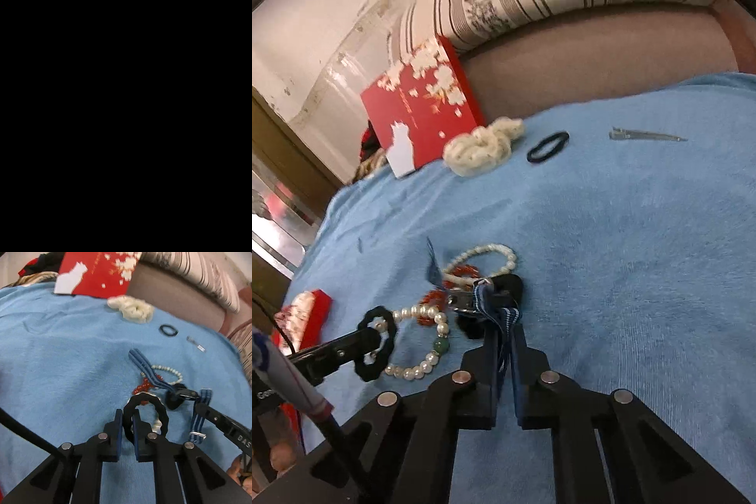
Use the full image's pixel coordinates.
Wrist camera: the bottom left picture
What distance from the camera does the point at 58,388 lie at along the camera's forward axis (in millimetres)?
136

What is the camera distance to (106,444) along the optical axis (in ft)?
0.237

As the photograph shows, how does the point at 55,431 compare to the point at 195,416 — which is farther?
the point at 195,416

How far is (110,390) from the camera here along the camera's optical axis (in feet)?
0.520

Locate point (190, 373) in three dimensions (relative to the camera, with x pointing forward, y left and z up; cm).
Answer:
(23.0, -14.0, 1.2)

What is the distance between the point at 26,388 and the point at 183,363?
28.9 centimetres

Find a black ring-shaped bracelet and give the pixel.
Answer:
(155,404)

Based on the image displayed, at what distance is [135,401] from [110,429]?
1.62 inches

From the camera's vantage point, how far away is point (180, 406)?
179 millimetres

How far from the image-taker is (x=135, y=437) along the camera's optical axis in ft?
0.255

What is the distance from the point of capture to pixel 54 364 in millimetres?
150

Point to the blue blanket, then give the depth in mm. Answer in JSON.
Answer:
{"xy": [61, 360], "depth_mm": 155}

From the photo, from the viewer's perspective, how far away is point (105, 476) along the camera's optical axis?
0.098 meters

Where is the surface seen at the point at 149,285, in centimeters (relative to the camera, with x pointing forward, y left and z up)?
(35.0, -8.9, 36.0)

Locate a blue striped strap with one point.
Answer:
(148, 372)

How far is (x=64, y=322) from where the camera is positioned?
20.4 centimetres

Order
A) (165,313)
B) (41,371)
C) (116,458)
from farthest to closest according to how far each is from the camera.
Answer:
(165,313), (41,371), (116,458)

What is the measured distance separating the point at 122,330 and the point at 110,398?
14.5 cm

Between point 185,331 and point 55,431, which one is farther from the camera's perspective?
point 185,331

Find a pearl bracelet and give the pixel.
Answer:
[169,370]

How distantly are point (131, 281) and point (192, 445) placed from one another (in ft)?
1.625
